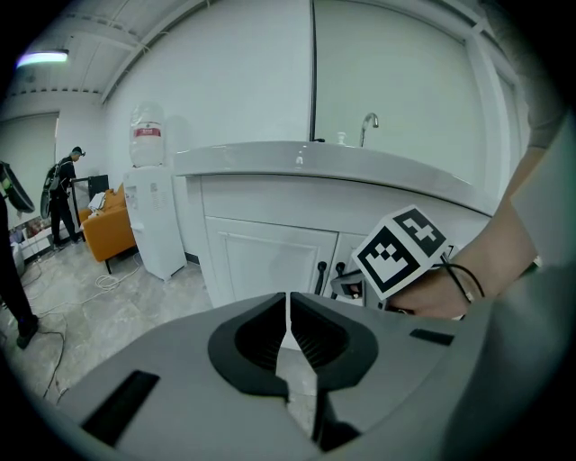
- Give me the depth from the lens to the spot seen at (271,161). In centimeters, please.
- Roughly 18.9 cm.
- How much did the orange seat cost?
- Can't tell from the photo.
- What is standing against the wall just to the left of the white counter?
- It is a white water dispenser with a large bottle on top.
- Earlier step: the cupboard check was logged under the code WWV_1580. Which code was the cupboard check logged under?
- WWV_1580
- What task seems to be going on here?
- Someone seems to be using hand-held grippers at a white cupboard, perhaps to open its doors.
